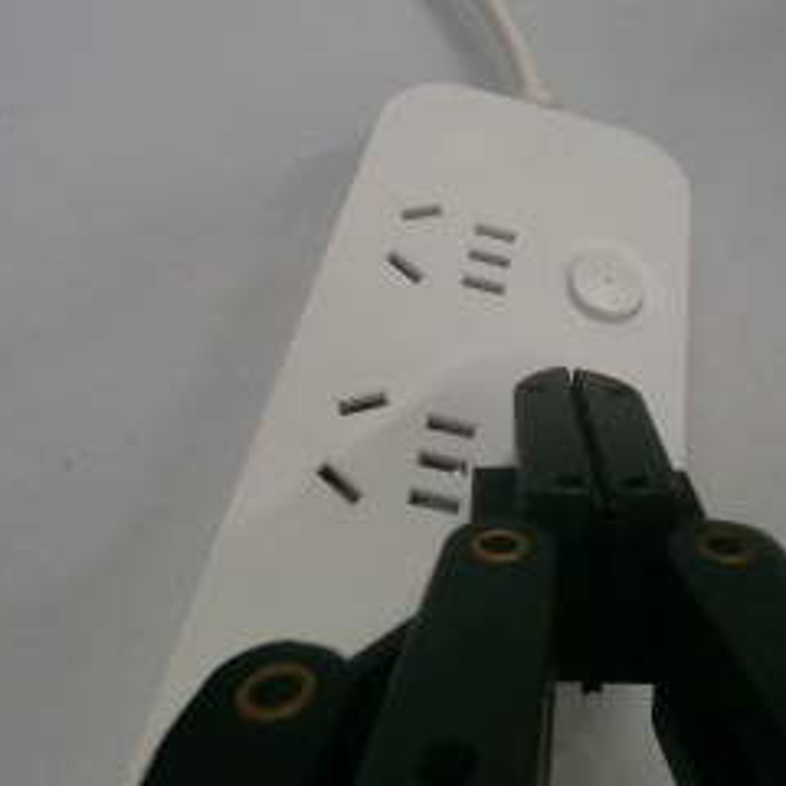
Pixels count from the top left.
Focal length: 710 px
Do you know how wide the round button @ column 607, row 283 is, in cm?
1.4 centimetres
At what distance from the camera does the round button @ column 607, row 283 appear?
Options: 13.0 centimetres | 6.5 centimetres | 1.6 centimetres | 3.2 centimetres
13.0 centimetres
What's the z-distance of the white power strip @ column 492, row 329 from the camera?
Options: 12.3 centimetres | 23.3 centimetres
12.3 centimetres
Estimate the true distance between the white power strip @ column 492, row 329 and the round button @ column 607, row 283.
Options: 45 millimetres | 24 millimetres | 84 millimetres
24 millimetres
